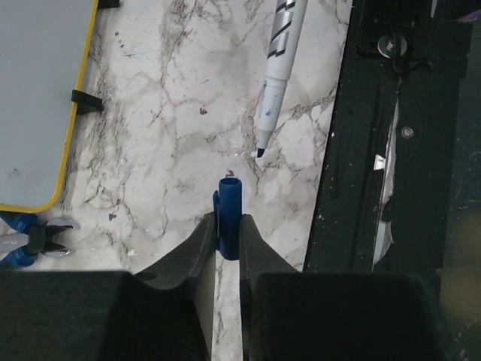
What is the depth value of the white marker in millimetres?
96
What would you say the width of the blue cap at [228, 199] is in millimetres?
12
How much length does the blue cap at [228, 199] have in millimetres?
41
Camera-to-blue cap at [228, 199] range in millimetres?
136
